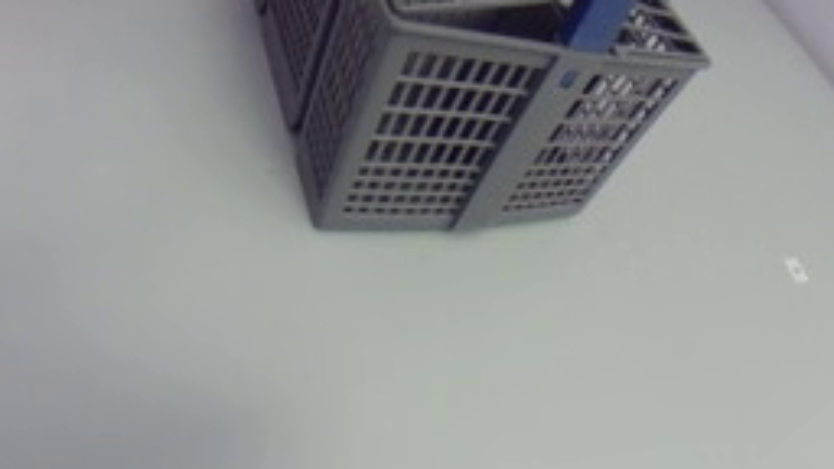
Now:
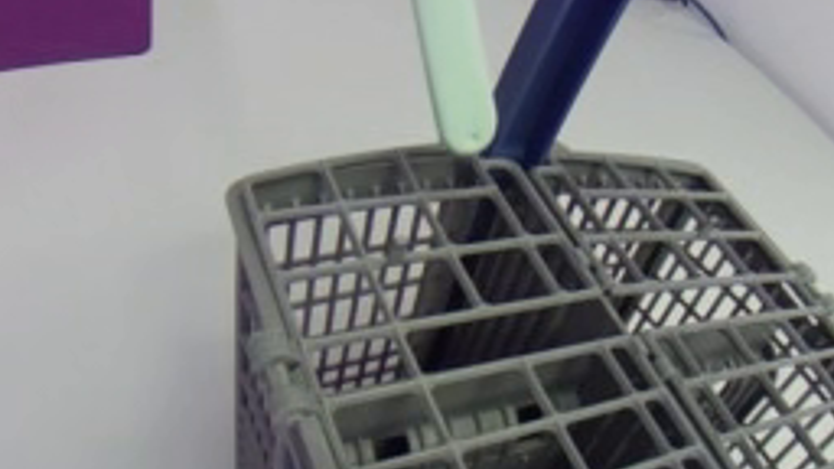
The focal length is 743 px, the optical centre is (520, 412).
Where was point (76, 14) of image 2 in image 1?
out of view
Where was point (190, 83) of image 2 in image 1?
out of view
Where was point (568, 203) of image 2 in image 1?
out of view
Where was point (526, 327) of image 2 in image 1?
out of view
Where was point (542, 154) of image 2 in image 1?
out of view
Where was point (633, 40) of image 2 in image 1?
out of view
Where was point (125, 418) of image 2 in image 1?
out of view
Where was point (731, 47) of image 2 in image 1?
out of view
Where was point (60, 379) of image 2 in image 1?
out of view
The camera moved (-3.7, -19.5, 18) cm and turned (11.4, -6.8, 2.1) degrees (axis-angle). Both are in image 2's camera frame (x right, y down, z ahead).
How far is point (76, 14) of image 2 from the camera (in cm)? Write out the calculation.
Match in image 1: out of view, so can't triangulate
Depth by eye ≈ 38.6 cm
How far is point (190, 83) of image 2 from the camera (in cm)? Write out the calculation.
Match in image 1: out of view, so can't triangulate
Depth by eye ≈ 37.0 cm
